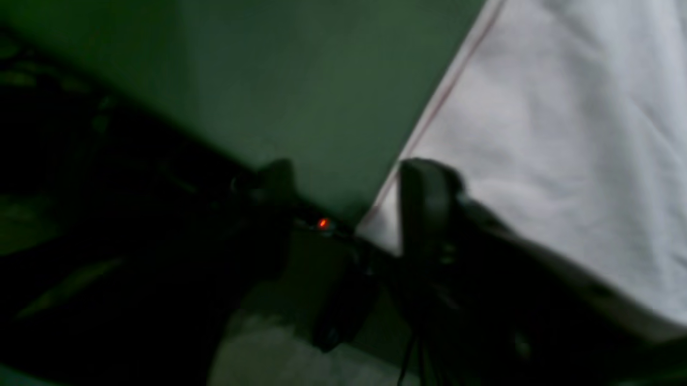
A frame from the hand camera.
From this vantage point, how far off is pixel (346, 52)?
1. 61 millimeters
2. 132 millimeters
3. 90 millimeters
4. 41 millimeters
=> 2
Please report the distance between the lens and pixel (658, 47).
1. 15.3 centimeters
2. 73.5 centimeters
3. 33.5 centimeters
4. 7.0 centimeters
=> 1
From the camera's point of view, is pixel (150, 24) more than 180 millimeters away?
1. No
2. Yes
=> 1
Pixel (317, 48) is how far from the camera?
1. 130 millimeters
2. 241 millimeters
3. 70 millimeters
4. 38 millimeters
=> 1
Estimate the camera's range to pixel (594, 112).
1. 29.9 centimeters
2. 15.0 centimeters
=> 2
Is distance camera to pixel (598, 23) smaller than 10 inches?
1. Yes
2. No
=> 1
